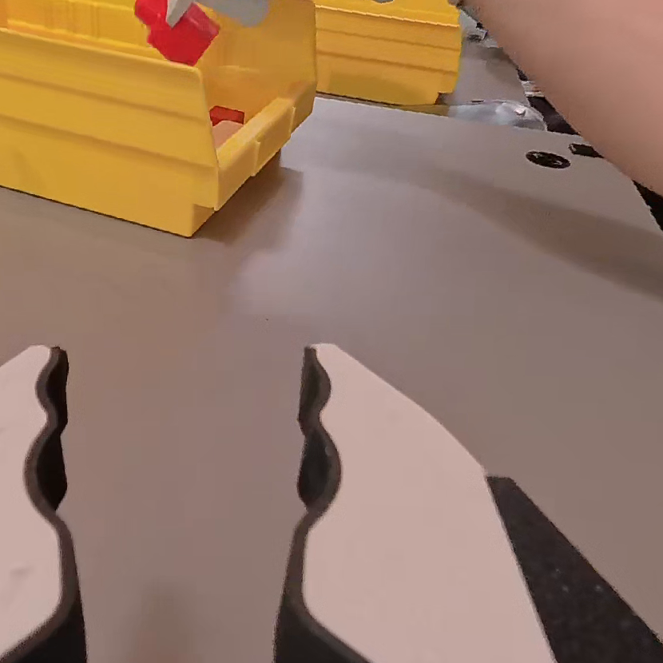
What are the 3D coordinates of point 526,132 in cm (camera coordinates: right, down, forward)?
(16.6, -17.7, 67.8)

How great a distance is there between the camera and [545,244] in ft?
1.597

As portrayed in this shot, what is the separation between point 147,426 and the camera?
26.9 centimetres

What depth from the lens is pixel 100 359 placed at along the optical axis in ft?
0.976

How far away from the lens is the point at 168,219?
15.79 inches

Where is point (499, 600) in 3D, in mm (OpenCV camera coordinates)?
(18, 31, 76)

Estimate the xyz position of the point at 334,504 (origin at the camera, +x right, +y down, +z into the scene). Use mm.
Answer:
(0, 23, 86)

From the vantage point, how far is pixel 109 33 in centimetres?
54.5

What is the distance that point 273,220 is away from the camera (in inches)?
17.69

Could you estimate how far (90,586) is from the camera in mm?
201

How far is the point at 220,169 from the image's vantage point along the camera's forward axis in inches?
14.82

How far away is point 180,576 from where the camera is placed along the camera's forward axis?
0.213m
